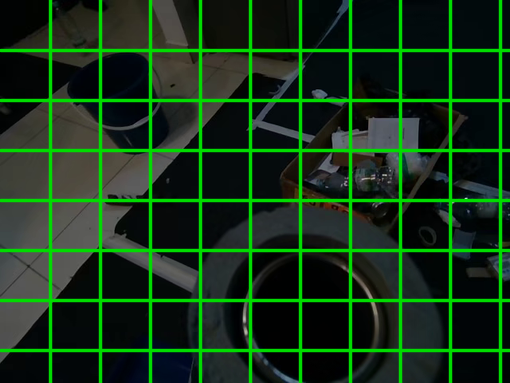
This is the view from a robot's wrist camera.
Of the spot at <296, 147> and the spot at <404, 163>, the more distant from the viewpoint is the spot at <296, 147>.
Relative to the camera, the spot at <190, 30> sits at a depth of 130.8 centimeters.
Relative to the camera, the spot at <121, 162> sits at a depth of 108.4 centimeters.
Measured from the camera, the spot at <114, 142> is 107.7 centimeters away.
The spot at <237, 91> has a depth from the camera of 121.0 centimeters.
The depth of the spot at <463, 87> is 103.9 centimeters.
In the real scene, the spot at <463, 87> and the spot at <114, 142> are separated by 115.9 centimeters, point to point.
